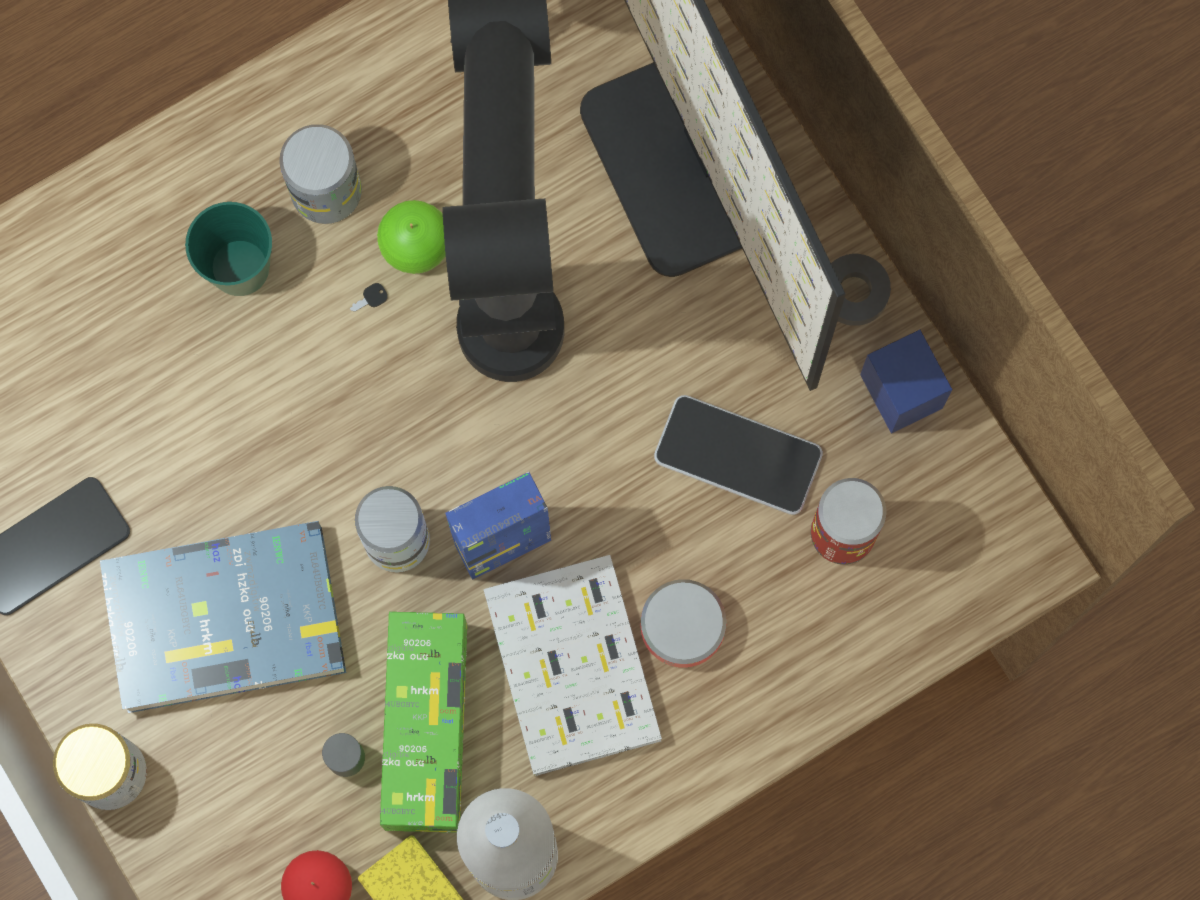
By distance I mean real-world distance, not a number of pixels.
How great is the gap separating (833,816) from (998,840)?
20.8cm

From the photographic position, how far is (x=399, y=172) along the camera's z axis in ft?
9.931

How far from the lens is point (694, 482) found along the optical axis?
2958 mm

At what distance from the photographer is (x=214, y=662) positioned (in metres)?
2.886

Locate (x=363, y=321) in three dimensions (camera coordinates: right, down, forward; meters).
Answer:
(-0.243, -0.132, 2.994)

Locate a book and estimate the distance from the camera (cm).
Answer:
[572,665], 289.8 cm

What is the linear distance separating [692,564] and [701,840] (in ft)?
2.653

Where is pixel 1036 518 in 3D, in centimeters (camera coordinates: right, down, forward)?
(44.1, 6.9, 294.9)

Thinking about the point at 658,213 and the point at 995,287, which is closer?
the point at 995,287

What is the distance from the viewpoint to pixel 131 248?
3.011 meters

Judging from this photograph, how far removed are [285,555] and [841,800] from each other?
40.68 inches

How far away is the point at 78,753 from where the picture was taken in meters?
2.793

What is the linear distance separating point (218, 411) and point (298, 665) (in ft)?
0.928

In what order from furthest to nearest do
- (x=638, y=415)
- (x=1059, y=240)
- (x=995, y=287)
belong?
(x=1059, y=240) > (x=638, y=415) > (x=995, y=287)

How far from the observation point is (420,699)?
111.85 inches

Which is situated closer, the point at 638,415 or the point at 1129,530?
the point at 1129,530

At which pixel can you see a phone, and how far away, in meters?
[738,455], 2.955 meters

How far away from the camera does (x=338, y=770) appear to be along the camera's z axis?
2.849 metres

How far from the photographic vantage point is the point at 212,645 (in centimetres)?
289.0
